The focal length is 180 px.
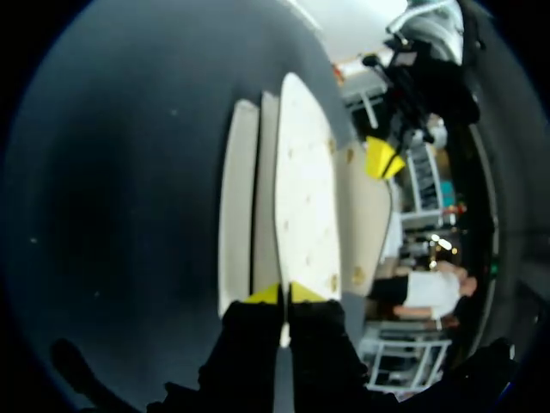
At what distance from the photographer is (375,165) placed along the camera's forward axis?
0.163 m

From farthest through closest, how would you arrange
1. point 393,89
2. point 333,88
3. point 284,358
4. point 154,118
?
1. point 333,88
2. point 284,358
3. point 393,89
4. point 154,118

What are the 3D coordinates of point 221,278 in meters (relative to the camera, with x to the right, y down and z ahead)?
(-0.047, 0.049, 0.127)

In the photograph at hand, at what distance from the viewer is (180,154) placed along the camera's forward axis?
11.1cm

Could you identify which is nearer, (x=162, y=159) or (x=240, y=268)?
(x=162, y=159)

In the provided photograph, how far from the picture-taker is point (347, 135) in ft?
1.485

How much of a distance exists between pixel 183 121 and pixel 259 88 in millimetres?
120

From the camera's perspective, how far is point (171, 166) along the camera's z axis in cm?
10.5

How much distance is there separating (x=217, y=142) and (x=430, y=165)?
112.63 inches

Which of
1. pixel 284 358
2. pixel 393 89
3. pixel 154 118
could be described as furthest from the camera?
pixel 284 358

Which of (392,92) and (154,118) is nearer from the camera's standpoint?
(154,118)

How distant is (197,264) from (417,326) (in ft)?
11.621

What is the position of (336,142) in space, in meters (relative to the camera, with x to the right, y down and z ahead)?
(0.116, -0.155, 0.365)

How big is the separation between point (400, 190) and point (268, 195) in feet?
10.195

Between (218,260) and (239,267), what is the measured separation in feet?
0.063

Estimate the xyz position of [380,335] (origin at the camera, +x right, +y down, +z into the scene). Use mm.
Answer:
(1651, 2059, 2279)

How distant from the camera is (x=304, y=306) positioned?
2.95 inches

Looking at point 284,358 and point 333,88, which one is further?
point 333,88

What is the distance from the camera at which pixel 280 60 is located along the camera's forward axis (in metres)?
0.236

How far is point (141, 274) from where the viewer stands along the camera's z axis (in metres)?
0.081

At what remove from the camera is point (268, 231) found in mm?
153

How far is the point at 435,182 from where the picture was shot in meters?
1.845

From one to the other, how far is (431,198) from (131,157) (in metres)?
2.822
